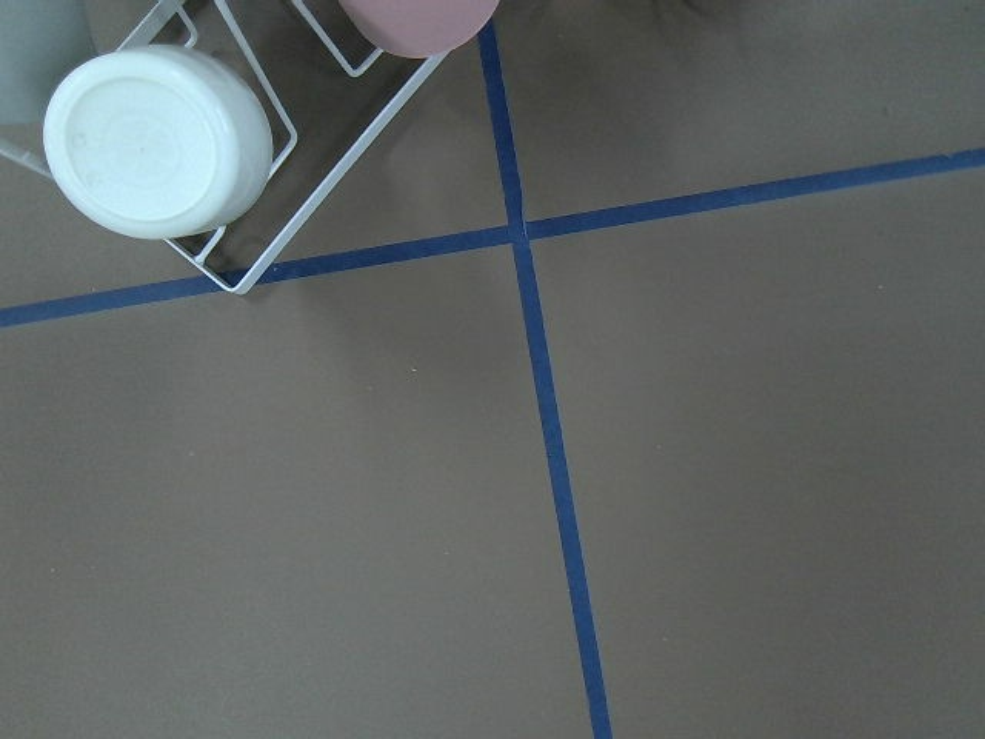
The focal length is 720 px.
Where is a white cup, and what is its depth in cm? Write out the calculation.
Location: (159, 142)
Opposite edges: (140, 49), (175, 236)
Size in pixels = √((175 - 140)² + (236 - 49)²) = 190 px
Physical size ≈ 5.7 cm
Depth = focal length × physical size / size in pixels = 720 × 5.7 / 190 = 21.6 cm
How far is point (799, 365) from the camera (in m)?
0.379
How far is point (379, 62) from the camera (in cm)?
37.9
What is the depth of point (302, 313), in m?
0.380
